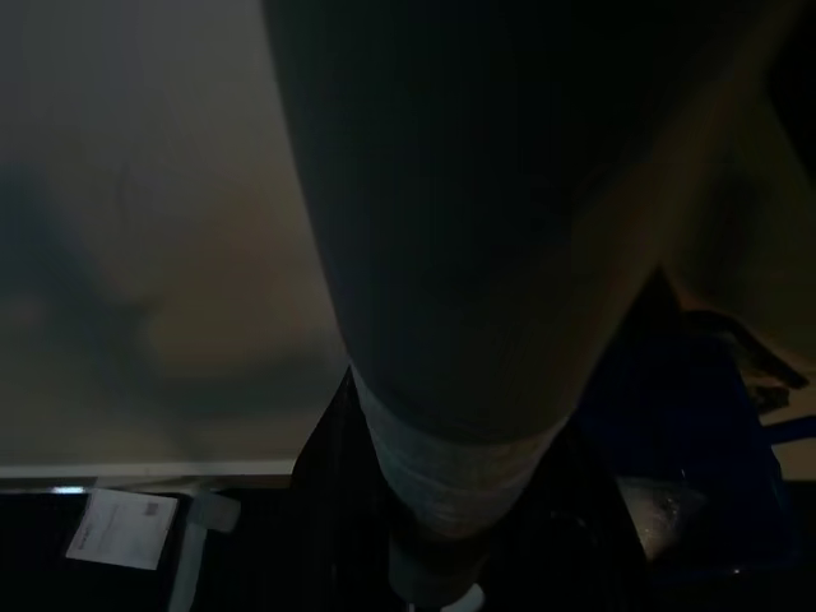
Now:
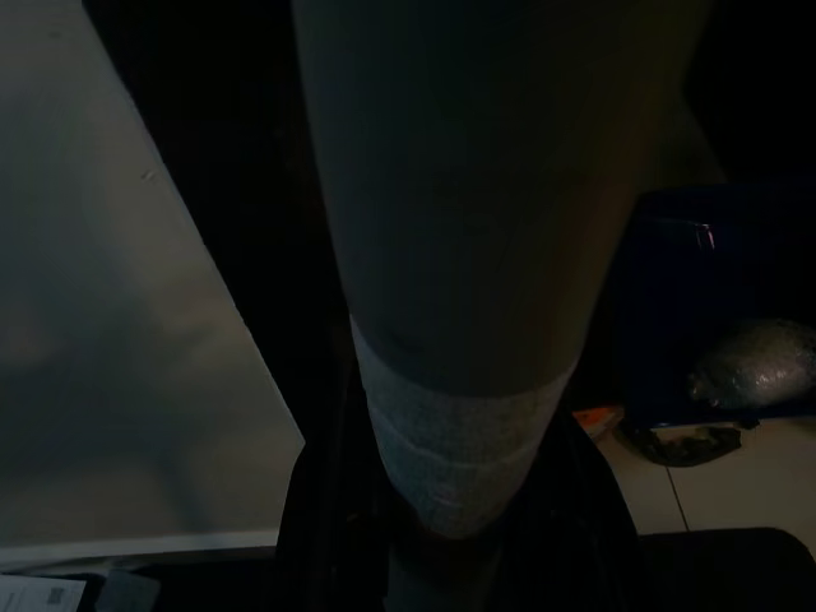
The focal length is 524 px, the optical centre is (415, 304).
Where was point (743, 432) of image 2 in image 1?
[791, 392]
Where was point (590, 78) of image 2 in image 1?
on the gripper
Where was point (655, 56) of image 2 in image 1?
on the gripper
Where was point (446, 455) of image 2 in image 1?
on the gripper
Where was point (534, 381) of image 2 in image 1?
on the gripper
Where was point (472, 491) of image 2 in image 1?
on the gripper
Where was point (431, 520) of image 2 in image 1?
on the gripper
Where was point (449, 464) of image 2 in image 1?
on the gripper
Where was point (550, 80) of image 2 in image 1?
on the gripper
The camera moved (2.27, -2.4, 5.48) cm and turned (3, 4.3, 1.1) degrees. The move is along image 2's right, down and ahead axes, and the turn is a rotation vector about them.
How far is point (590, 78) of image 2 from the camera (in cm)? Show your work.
Same point in image 1: it moves with the camera, so can't triangulate
Depth by eye ≈ 3.8 cm
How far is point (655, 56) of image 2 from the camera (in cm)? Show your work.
Same point in image 1: it moves with the camera, so can't triangulate
Depth by eye ≈ 3.7 cm
